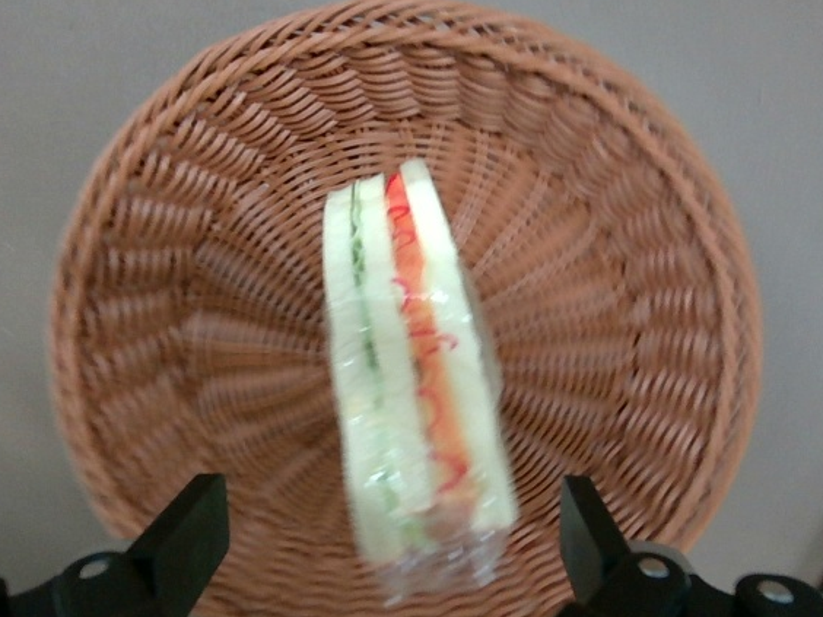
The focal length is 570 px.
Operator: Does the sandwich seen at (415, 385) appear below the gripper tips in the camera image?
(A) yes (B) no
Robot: B
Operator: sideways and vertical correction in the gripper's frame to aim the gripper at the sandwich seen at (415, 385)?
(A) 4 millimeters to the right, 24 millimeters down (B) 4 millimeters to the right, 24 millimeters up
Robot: B
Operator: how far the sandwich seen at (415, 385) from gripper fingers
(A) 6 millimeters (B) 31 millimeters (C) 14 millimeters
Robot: B
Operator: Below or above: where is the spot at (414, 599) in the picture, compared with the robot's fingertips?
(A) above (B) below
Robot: B
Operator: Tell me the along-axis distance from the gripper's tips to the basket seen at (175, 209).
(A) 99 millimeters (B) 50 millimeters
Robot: A
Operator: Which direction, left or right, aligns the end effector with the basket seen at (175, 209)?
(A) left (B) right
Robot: A
